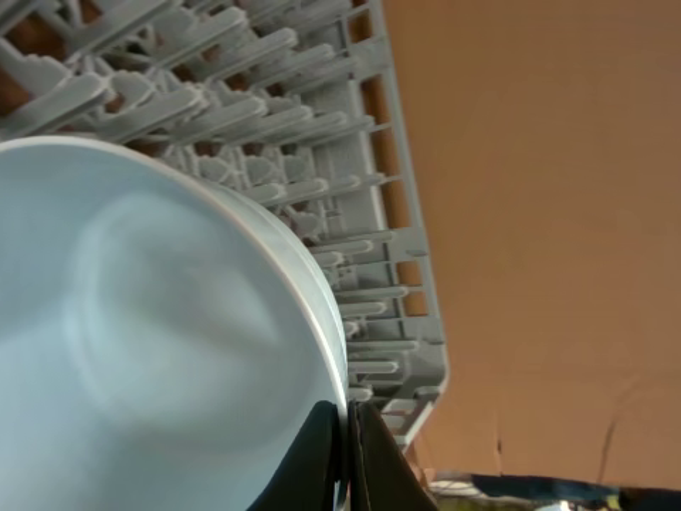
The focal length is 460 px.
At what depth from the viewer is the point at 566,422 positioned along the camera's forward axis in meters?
0.520

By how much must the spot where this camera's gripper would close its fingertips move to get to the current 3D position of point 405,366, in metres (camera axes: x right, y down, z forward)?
(0.069, 0.085, 0.401)

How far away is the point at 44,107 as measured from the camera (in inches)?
8.19

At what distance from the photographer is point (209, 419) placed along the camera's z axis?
15.2 cm

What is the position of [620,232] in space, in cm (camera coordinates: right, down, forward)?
(26.0, -2.2, 42.4)

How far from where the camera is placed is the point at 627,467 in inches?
19.85

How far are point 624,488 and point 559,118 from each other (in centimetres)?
43.1

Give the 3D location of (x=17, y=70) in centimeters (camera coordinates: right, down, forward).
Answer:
(-15.9, -9.1, 22.4)

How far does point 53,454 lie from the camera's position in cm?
13.2

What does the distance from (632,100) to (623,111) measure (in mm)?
11

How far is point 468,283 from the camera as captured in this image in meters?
0.502

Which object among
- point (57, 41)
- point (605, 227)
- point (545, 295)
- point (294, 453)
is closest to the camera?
point (294, 453)

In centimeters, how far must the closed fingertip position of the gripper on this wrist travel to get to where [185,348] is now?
7.7

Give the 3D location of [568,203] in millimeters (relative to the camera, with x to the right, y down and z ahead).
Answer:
(216, -49, 434)

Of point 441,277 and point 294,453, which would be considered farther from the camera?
point 441,277

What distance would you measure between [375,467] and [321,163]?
0.420m

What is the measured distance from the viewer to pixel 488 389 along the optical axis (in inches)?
21.54

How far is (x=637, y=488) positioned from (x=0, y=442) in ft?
2.034

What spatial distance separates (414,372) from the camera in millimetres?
492

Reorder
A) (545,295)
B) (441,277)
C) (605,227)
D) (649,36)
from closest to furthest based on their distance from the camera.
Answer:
(649,36)
(605,227)
(545,295)
(441,277)

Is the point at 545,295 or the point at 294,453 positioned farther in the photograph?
the point at 545,295

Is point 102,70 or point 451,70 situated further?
point 451,70

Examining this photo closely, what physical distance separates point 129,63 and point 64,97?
96 millimetres

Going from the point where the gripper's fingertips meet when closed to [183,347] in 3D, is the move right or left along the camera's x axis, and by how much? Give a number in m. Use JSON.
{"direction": "left", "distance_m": 0.052}

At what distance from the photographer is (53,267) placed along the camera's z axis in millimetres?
135

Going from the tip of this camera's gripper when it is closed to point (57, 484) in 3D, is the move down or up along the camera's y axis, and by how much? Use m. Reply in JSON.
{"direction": "down", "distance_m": 0.030}

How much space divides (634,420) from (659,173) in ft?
0.866
